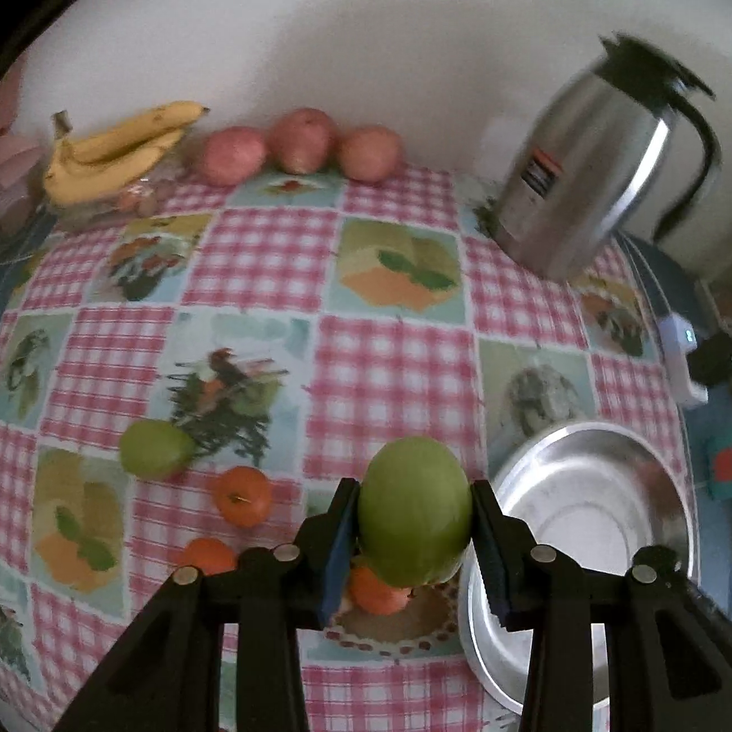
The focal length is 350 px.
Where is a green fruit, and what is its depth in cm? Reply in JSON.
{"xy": [415, 504], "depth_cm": 9.4}
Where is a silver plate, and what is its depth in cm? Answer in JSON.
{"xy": [593, 491], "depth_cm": 25.3}
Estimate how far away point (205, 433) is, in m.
0.208
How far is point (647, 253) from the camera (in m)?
0.439
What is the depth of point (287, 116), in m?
0.269
